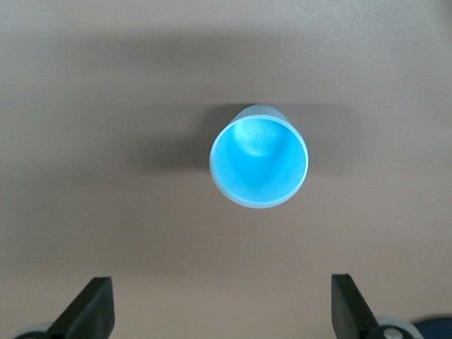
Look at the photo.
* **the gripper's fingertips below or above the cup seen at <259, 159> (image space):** below
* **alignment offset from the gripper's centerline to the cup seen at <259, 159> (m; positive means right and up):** (0.024, 0.021)
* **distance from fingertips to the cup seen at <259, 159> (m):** 0.209
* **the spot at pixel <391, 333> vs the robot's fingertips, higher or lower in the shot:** lower
